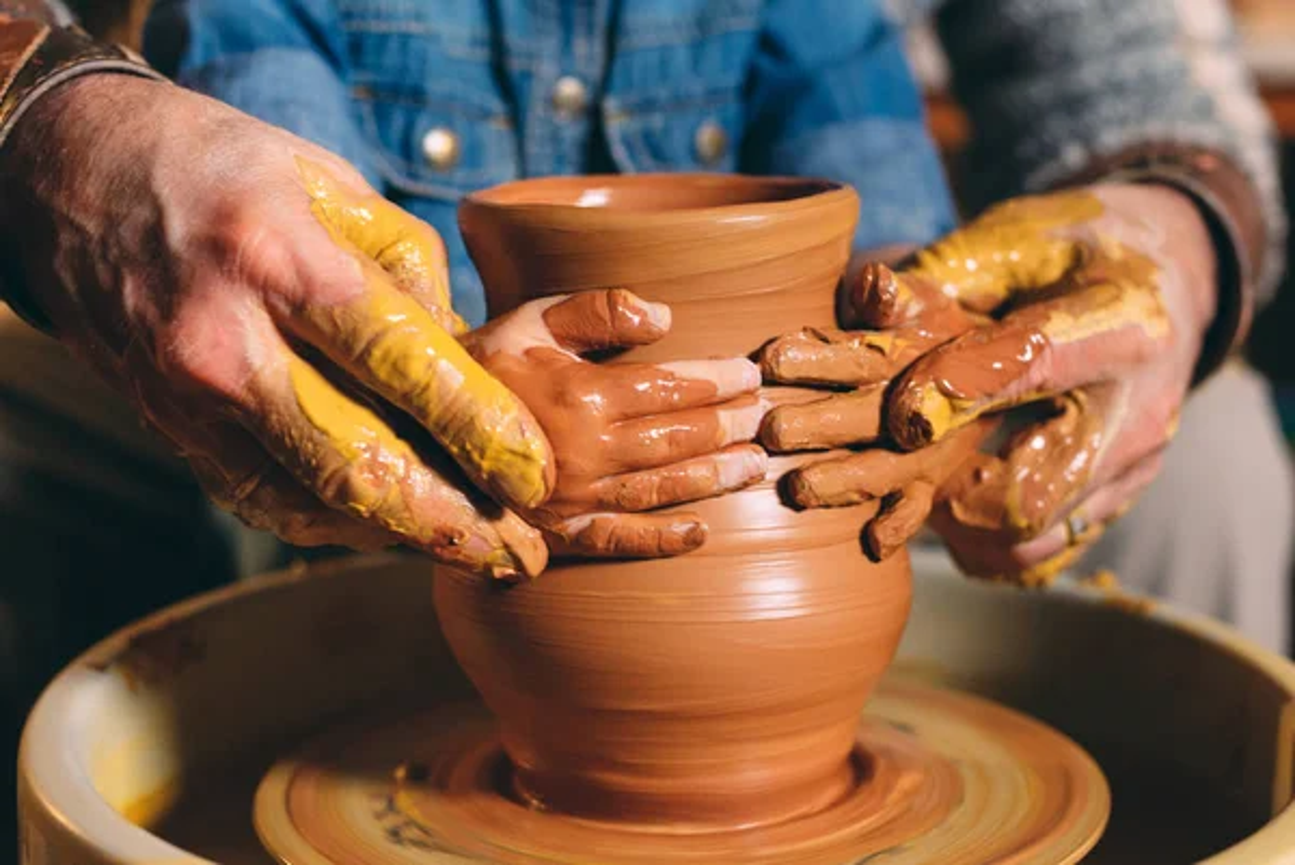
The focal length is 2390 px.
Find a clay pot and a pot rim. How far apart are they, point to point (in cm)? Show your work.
Clay pot: pixel (728, 609), depth: about 74.7 cm
Pot rim: pixel (663, 216), depth: about 73.1 cm
Difference across the image: about 12.3 cm
Depth difference = 74.7 - 73.1 = 1.6 cm
Straight-line distance = sqrt(difference across the image^2 + depth difference^2) = sqrt(12.3^2 + 1.6^2) = 12.4 cm
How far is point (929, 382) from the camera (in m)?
0.766
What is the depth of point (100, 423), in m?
1.031
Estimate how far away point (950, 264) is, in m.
0.856
